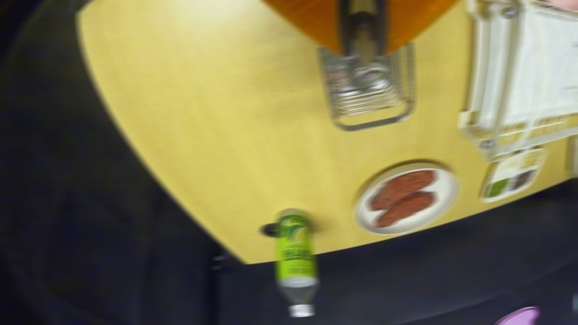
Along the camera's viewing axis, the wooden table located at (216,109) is 0.31 meters out.
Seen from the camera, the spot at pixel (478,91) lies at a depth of 0.27 meters.
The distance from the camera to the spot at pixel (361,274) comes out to 0.58 meters.
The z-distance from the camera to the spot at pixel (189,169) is 0.38 meters.
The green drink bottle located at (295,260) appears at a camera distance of 0.38 meters.
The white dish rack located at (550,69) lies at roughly 0.22 meters from the camera.
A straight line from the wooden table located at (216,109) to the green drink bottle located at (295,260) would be 0.27 meters long.
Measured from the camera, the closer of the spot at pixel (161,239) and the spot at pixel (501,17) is the spot at pixel (501,17).
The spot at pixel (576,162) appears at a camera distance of 0.34 meters.
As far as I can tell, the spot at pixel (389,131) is 0.33 meters from the camera.
